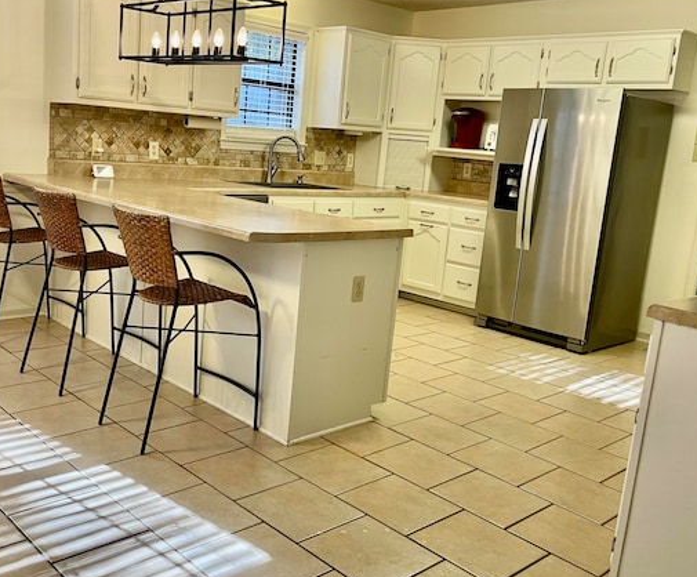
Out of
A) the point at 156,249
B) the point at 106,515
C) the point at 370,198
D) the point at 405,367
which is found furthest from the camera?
the point at 370,198

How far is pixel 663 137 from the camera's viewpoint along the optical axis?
4953 millimetres

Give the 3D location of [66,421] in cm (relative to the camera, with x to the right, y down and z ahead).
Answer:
(-117, 55, 300)

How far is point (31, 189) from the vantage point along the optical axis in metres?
4.38

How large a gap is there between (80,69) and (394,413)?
2.71 meters

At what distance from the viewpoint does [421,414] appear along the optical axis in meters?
3.48

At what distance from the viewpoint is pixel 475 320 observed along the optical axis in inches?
211

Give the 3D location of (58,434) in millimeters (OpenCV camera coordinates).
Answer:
(-1155, 580, 2875)

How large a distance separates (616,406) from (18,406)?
291cm

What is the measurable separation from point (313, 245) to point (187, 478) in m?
1.00

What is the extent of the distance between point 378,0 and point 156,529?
5.04m

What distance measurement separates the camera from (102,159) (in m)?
4.71

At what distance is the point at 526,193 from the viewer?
15.9ft

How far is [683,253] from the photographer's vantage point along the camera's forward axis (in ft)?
16.6

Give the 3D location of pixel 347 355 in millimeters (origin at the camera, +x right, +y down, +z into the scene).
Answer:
(-7, 287, 3144)

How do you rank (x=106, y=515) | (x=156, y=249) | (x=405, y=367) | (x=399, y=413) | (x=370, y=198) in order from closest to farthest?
(x=106, y=515) → (x=156, y=249) → (x=399, y=413) → (x=405, y=367) → (x=370, y=198)

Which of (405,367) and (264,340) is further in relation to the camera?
(405,367)

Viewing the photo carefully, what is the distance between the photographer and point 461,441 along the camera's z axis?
321 cm

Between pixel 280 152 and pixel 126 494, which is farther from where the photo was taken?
pixel 280 152

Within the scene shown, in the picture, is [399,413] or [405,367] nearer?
[399,413]

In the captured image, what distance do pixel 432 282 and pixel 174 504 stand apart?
12.0 ft

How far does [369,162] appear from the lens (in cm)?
632

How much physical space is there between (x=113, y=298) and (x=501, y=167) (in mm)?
2728
